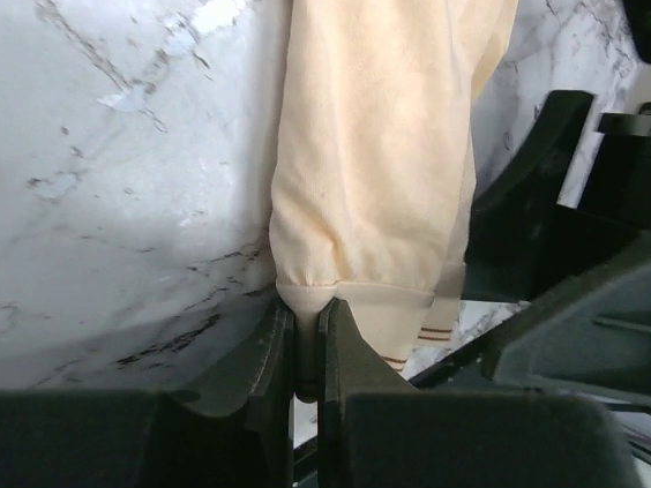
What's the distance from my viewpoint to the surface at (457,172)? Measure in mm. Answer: 150 millimeters.
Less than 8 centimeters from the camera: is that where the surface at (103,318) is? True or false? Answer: False.
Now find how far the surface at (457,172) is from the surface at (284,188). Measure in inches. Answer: 2.4 inches.
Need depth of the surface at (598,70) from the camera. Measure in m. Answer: 0.304 meters.
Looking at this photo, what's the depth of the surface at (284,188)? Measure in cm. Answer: 12.8 centimeters.
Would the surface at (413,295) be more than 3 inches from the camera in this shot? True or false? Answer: True.
